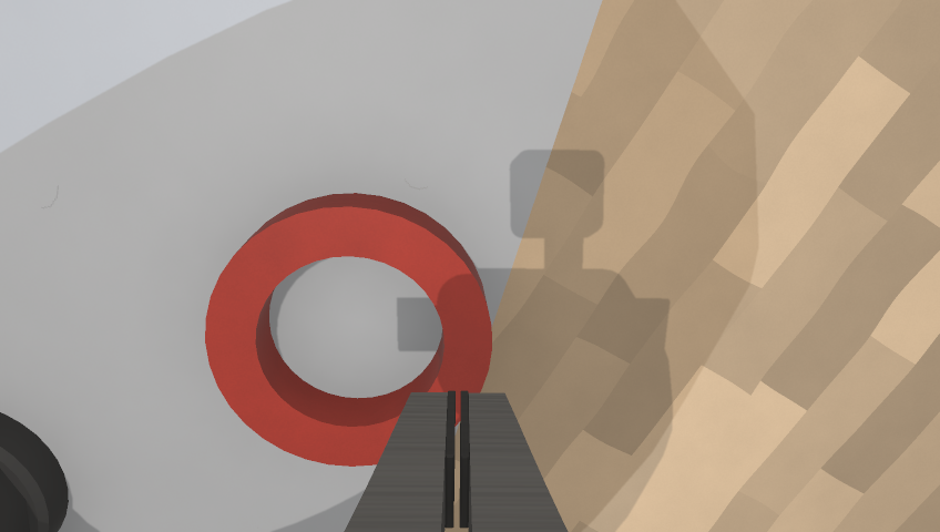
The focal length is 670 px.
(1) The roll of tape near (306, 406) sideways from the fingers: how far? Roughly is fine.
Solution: 7 cm to the left.
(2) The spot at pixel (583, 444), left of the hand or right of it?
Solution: Right.
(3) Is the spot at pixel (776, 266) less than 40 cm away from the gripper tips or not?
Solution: Yes.
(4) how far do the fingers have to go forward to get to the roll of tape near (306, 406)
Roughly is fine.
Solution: About 16 cm.
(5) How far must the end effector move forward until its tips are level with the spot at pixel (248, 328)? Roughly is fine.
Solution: About 15 cm.
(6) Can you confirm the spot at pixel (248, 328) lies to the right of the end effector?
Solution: No.
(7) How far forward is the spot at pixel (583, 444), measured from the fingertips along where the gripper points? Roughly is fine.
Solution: About 19 cm.
